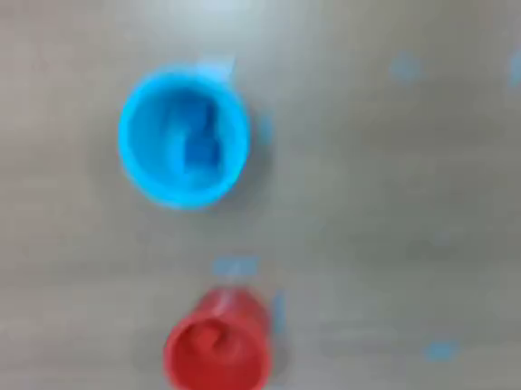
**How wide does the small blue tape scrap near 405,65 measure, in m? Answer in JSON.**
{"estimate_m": 0.026}

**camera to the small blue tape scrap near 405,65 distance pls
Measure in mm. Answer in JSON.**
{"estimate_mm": 460}

